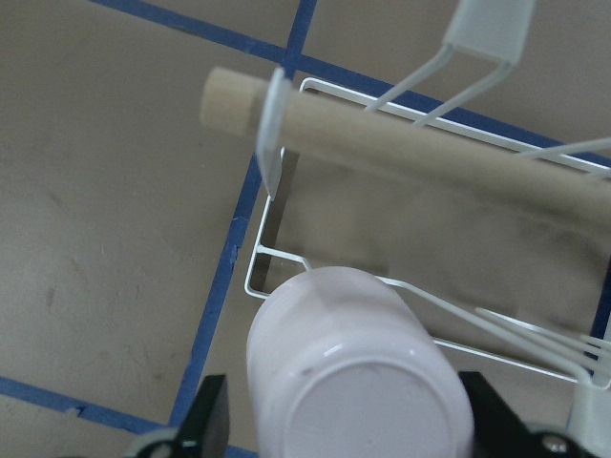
On the wrist camera, does the arm need to shift up or down to be pointed dead at the IKEA cup @ <353, 381>?
A: down B: up
B: up

